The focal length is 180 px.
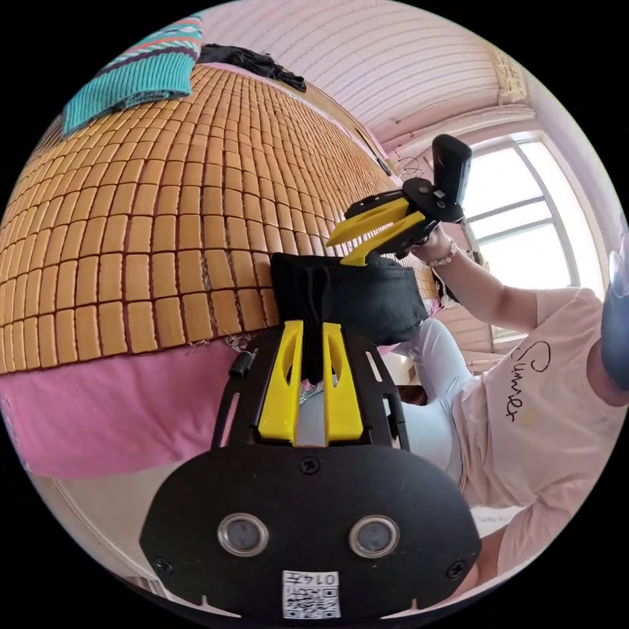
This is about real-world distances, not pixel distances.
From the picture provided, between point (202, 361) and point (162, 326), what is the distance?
41 mm

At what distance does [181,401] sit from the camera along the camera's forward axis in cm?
10.8

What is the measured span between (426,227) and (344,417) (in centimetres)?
18.9

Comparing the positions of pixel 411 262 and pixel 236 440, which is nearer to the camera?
pixel 236 440

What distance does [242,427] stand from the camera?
0.194ft

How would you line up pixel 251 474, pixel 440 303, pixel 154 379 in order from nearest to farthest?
pixel 251 474 < pixel 154 379 < pixel 440 303

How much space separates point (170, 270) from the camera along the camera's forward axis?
0.114 m

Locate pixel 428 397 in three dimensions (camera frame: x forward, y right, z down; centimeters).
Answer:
(46.1, 33.4, 22.9)

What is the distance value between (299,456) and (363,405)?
1.34 inches

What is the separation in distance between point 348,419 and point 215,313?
0.403ft

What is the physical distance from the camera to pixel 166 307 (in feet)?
0.361

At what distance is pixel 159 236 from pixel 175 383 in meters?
0.117

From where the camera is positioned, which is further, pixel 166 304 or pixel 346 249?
pixel 346 249

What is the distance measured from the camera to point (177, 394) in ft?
0.351

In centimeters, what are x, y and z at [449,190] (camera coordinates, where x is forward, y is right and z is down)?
(14.2, 14.9, -14.5)

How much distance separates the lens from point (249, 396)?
0.071 m

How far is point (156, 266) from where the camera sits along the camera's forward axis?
10.6 centimetres

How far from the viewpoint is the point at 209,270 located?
13.5 cm

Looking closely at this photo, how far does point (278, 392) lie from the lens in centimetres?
7.4

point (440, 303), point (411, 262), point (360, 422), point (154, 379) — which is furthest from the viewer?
point (440, 303)

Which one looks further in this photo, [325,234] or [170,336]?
[325,234]

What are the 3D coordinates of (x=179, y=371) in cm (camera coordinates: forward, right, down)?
(11.2, -10.2, 3.8)

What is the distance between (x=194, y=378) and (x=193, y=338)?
0.031m
